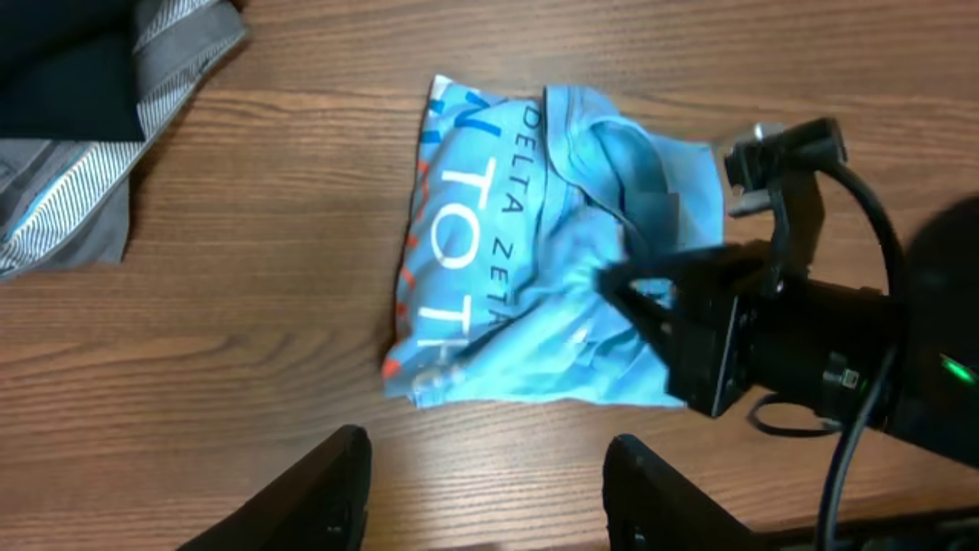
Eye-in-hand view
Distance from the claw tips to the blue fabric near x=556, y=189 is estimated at 24.5cm.
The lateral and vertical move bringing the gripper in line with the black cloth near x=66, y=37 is 18.7cm left and 7.1cm up.
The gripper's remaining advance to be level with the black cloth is 17.0cm.
